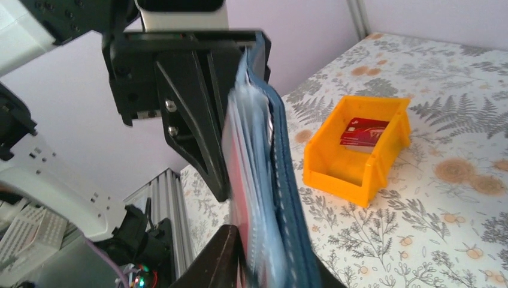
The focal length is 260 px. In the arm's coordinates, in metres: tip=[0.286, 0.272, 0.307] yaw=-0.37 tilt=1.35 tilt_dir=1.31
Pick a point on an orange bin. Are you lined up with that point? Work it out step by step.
Orange bin: pixel (344, 172)
Where the gripper would land if it went straight down: below the image
Offset right in the image ≈ 0.022 m
Offset up in the image ≈ 0.279 m
Image right, in the arm's axes = (cos(yaw), sin(yaw)) = (cos(-0.37), sin(-0.37)) = (0.932, -0.362)
Image up, in the arm's axes = (-sin(yaw), cos(yaw)) = (0.362, 0.932)
Move = offset right · image right + offset up · image up = 0.022 · (0.932, -0.362) + 0.279 · (0.362, 0.932) = (0.122, 0.252) m
New position = tip + move = (0.286, 0.272) + (0.122, 0.252) = (0.408, 0.524) m
Length of the move = √(0.122² + 0.252²) = 0.280 m
Lined up (within 0.02 m)? 0.280 ≥ 0.02, so no
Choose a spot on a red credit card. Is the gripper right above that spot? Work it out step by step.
Red credit card: pixel (364, 131)
Where the gripper would land if it went straight down: below the image
Offset right in the image ≈ 0.079 m
Offset up in the image ≈ 0.325 m
Image right, in the arm's axes = (cos(yaw), sin(yaw)) = (cos(-0.37), sin(-0.37)) = (0.932, -0.362)
Image up, in the arm's axes = (-sin(yaw), cos(yaw)) = (0.362, 0.932)
Move = offset right · image right + offset up · image up = 0.079 · (0.932, -0.362) + 0.325 · (0.362, 0.932) = (0.191, 0.274) m
New position = tip + move = (0.286, 0.272) + (0.191, 0.274) = (0.477, 0.546) m
Length of the move = √(0.191² + 0.274²) = 0.334 m
Lined up (within 0.02 m)? 0.334 ≥ 0.02, so no
